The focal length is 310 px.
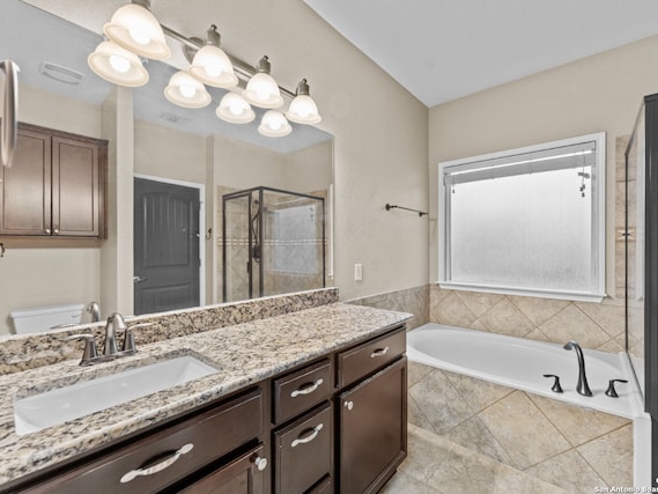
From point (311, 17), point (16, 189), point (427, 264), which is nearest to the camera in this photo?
point (16, 189)

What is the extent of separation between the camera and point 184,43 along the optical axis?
4.28 ft

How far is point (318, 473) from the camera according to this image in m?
1.15

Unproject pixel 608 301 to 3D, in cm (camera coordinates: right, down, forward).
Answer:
(198, 38, 207)

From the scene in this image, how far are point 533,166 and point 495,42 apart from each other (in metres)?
0.98

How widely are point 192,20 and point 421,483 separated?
250 centimetres

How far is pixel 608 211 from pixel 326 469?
2451mm

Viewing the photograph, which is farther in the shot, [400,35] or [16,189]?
[400,35]

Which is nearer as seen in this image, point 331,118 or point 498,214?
point 331,118

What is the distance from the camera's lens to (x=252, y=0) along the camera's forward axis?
157 cm

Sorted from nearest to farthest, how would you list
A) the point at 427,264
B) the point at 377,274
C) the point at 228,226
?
1. the point at 228,226
2. the point at 377,274
3. the point at 427,264

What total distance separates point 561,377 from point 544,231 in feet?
3.59

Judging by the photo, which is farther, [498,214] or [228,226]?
[498,214]

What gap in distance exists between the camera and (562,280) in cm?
229

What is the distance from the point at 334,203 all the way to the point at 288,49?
0.90 m

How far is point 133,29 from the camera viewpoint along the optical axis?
3.62 feet

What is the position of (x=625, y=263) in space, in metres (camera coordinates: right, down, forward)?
(2.01, 0.11, 1.98)

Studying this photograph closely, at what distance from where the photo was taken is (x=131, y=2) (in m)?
1.17

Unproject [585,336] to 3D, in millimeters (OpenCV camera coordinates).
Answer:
(1875, 649, 2152)

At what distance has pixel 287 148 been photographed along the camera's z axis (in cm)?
177

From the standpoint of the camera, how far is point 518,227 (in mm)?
2517

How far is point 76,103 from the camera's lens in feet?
3.48

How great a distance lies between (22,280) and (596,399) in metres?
2.43
